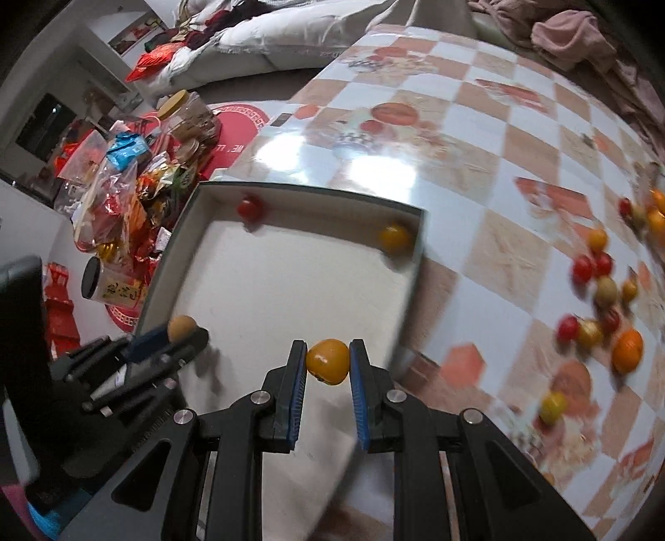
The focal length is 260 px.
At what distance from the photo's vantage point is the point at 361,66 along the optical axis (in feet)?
0.842

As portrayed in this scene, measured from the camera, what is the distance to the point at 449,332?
0.155 m

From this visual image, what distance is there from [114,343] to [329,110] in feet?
1.015

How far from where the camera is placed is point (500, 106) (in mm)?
184

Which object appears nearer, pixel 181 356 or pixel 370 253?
pixel 181 356

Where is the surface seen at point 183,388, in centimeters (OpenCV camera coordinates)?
(-13.0, 9.5, 19.2)

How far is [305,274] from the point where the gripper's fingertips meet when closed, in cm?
7.7

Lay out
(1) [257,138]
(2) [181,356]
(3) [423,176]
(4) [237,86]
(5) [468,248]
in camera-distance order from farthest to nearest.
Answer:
(4) [237,86]
(1) [257,138]
(3) [423,176]
(5) [468,248]
(2) [181,356]

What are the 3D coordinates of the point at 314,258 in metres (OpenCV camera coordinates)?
(-0.009, -0.019, 0.194)

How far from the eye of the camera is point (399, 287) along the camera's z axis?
0.171 meters

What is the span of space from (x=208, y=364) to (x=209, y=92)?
2165mm

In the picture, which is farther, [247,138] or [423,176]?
[247,138]

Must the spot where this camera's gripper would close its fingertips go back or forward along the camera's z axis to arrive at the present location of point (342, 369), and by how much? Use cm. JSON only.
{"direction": "back", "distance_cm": 2.1}

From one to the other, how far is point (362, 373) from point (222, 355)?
14.2 cm

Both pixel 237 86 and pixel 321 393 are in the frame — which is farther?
pixel 237 86

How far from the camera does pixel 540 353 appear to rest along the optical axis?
0.129m

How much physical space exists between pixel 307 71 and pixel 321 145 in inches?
56.89

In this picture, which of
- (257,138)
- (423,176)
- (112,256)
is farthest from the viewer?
(112,256)

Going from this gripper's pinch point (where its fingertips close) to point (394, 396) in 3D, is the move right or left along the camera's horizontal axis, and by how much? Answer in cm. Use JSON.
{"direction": "right", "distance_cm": 2.1}

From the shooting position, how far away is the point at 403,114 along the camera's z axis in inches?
8.37

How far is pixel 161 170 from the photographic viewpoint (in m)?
0.514

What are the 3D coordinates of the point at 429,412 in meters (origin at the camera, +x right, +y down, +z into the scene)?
(0.031, 0.038, 0.065)

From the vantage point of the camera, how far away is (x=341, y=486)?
0.472 feet

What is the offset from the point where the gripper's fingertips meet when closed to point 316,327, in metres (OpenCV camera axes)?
(-0.008, -0.006, 0.048)

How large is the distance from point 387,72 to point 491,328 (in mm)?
320

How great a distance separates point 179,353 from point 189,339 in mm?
16

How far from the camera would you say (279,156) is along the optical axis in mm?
240
